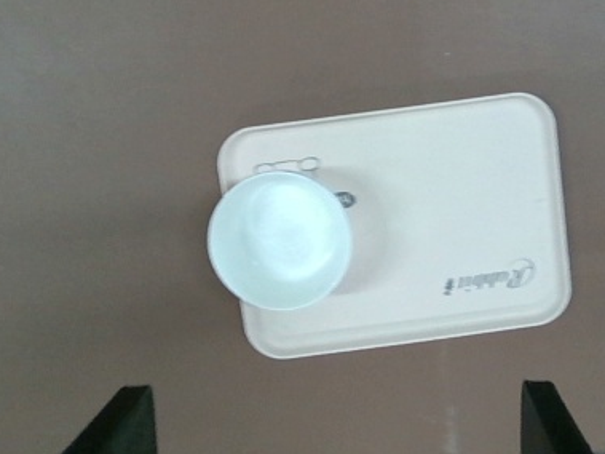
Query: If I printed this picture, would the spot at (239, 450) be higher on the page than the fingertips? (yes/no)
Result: No.
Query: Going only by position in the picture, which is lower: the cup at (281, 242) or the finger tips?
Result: In the picture, the finger tips appear lower than the cup at (281, 242).
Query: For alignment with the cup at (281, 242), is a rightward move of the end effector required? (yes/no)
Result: No
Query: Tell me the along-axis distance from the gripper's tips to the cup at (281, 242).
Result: 39.5 centimeters more.
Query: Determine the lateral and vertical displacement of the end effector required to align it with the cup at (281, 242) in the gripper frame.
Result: It's 8.0 centimeters left and 4.7 centimeters down in the gripper's frame.
